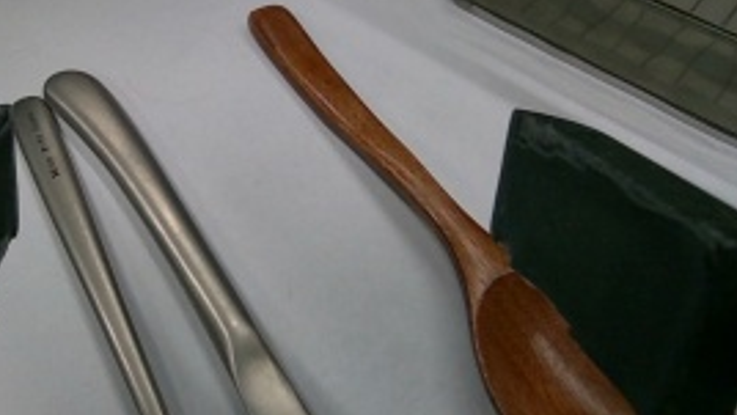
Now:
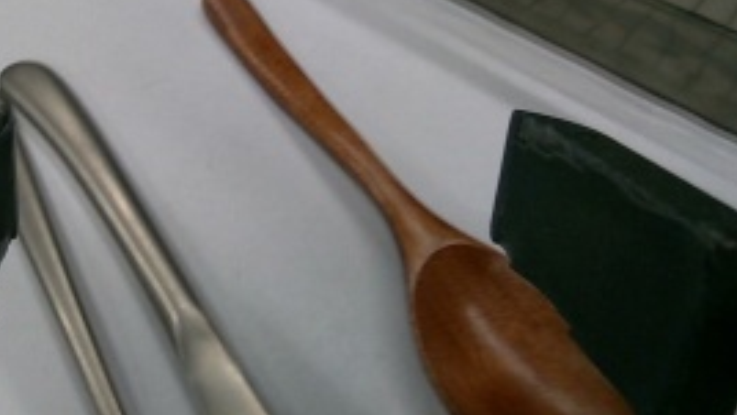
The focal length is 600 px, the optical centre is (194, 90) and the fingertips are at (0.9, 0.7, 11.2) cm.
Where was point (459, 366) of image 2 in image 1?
[527, 399]
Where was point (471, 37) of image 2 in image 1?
[521, 64]
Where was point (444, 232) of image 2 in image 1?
[504, 258]
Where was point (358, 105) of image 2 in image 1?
[409, 127]
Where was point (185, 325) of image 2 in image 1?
[237, 344]
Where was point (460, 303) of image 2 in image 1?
[526, 333]
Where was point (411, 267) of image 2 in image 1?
[472, 293]
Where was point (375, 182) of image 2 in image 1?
[430, 204]
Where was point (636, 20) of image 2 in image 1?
[695, 50]
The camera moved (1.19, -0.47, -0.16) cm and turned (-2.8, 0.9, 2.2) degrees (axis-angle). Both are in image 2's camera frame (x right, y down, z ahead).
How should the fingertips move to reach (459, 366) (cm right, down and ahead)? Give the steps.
Match in image 1: (527, 399)
Lens distortion: small
With the camera's turn undone = (527, 399) rotated by (2.8, -0.9, -2.2) degrees = (518, 348)
Parallax in x = 518 − 459 = 59 px
Pixels from centre = 518 − 194 = 324 px
Depth = (focal length × move right − pixels from centre × move ahead) ÷ parallax = (600 × 1.19 − 324 × (-0.16)) ÷ 59 = (714 − (-51.84)) ÷ 59 = 765.84 ÷ 59 = 13.0 cm
Right of the camera = (x − centre x) × depth ÷ focal length = (459 − 194) × 13.0 ÷ 600 = 5.7 cm
Down from the camera = (y − centre y) × depth ÷ focal length = (366 − 90) × 13.0 ÷ 600 = 6.0 cm
Offset = (right, down, depth) − fingertips = (5.7, 6.0, 13.0) − (0.9, 0.7, 11.2) = (4.8, 5.3, 1.8) cm
Between the fingers? no
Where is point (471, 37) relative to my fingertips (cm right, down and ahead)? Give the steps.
Match in image 1: (521, 64)
Lens distortion: small
With the camera's turn undone = (521, 64) rotated by (2.8, -0.9, -2.2) degrees = (508, 23)
Parallax in x = 508 − 471 = 37 px
Pixels from centre = 508 − 194 = 314 px
Depth = (focal length × move right − pixels from centre × move ahead) ÷ parallax = (600 × 1.19 − 314 × (-0.16)) ÷ 37 = (714 − (-50.24)) ÷ 37 = 764.24 ÷ 37 = 20.7 cm
Right of the camera = (x − centre x) × depth ÷ focal length = (471 − 194) × 20.7 ÷ 600 = 9.6 cm
Down from the camera = (y − centre y) × depth ÷ focal length = (37 − 90) × 20.7 ÷ 600 = -1.8 cm
Offset = (right, down, depth) − fingertips = (9.6, -1.8, 20.7) − (0.9, 0.7, 11.2) = (8.7, -2.5, 9.5) cm
Between the fingers? no
